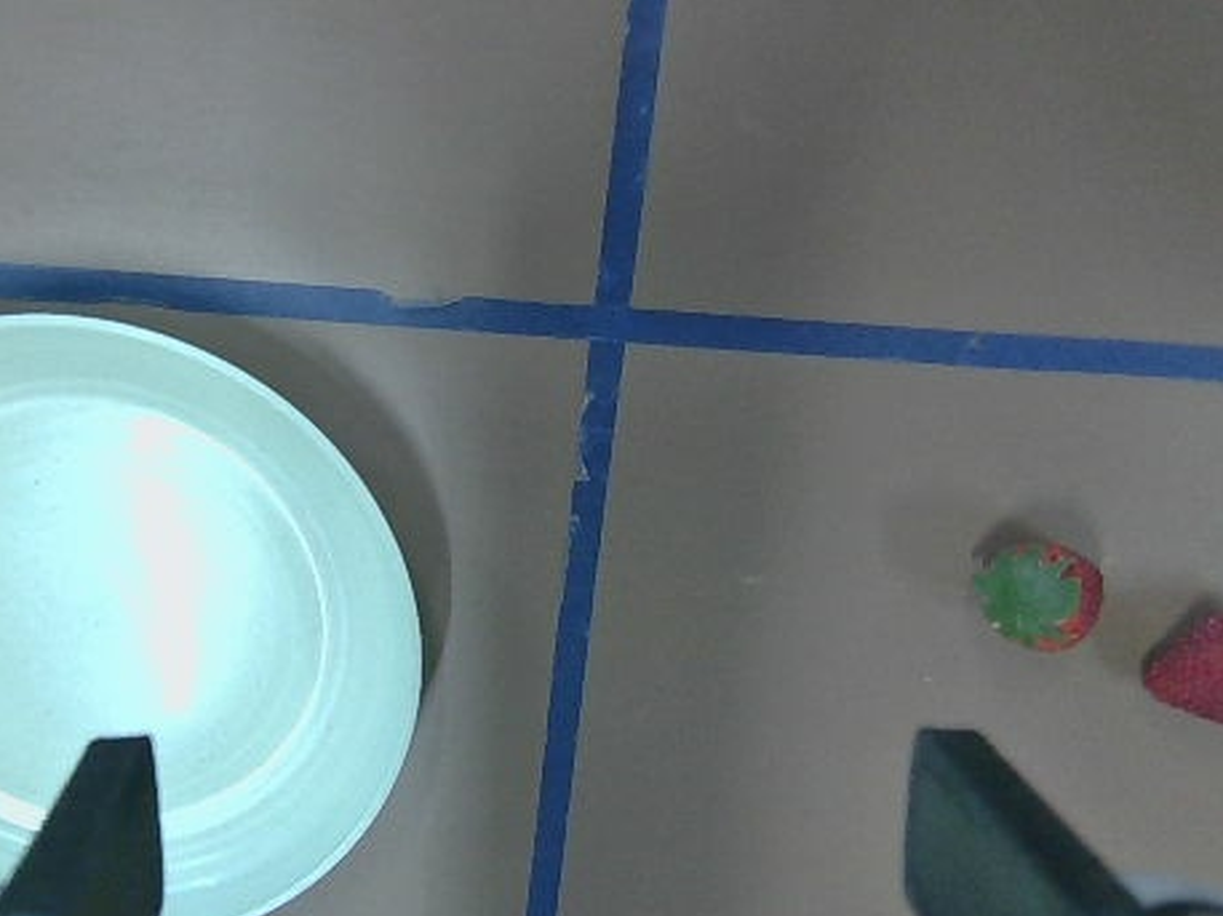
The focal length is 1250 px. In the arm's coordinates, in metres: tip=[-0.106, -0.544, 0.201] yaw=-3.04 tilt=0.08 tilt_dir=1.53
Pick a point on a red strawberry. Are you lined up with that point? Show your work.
Red strawberry: pixel (1210, 674)
Spot straight below the gripper: (503, 398)
Error right in the image ≈ 0.196 m
Error up in the image ≈ -0.077 m
Image right, in the arm's axes = (cos(yaw), sin(yaw)) = (cos(-3.04), sin(-3.04)) = (-0.995, -0.101)
Image up, in the arm's axes = (-sin(yaw), cos(yaw)) = (0.101, -0.995)
Move = error right × image right + error up × image up = 0.196 × (-0.995, -0.101) + (-0.077) × (0.101, -0.995) = (-0.203, 0.057) m
New position = tip + move = (-0.106, -0.544) + (-0.203, 0.057) = (-0.309, -0.487) m
Length of the move = √((-0.203)² + 0.057²) = 0.211 m
Lined up (within 0.02 m)? 0.211 ≥ 0.02, so no
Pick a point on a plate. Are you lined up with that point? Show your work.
Plate: pixel (36, 535)
Spot straight below the gripper: (503, 398)
Error right in the image ≈ -0.135 m
Error up in the image ≈ -0.037 m
Image right, in the arm's axes = (cos(yaw), sin(yaw)) = (cos(-3.04), sin(-3.04)) = (-0.995, -0.101)
Image up, in the arm's axes = (-sin(yaw), cos(yaw)) = (0.101, -0.995)
Move = error right × image right + error up × image up = -0.135 × (-0.995, -0.101) + (-0.037) × (0.101, -0.995) = (0.131, 0.050) m
New position = tip + move = (-0.106, -0.544) + (0.131, 0.050) = (0.025, -0.494) m
Length of the move = √(0.131² + 0.050²) = 0.140 m
Lined up (within 0.02 m)? 0.140 ≥ 0.02, so no
